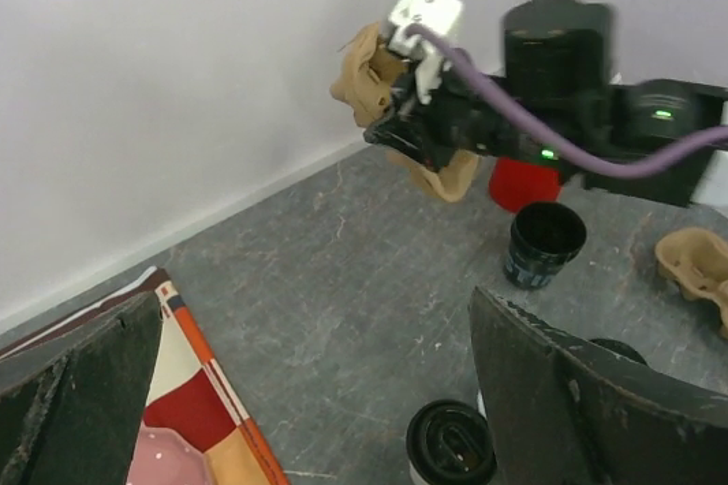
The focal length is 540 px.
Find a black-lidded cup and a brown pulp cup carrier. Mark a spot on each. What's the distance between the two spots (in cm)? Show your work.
Black-lidded cup: pixel (548, 234), depth ≈ 72.4 cm
Brown pulp cup carrier: pixel (697, 258), depth ≈ 74.3 cm
Offset in the image plane ≈ 22.3 cm
Depth offset = 74.3 - 72.4 = 1.9 cm
Distance = √(offset in the image plane² + depth offset²) = √(22.3² + 1.9²) = 22.4 cm
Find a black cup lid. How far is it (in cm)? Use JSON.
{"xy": [451, 452], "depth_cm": 50.9}
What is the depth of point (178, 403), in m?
0.67
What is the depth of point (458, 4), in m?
0.40
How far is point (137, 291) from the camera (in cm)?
76.8
